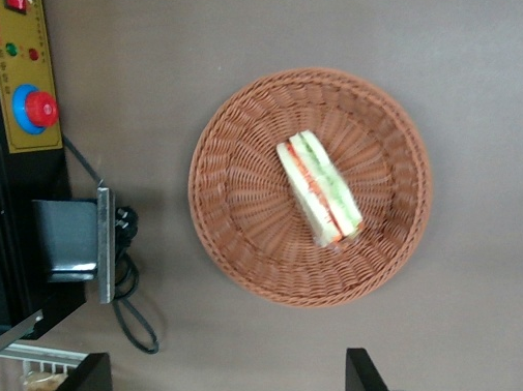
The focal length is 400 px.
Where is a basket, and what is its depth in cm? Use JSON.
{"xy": [238, 206], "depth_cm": 54.0}
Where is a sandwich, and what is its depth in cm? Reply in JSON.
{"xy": [321, 186], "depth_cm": 44.4}
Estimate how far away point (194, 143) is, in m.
0.54
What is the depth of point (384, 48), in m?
0.49
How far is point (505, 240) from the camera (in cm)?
53.0
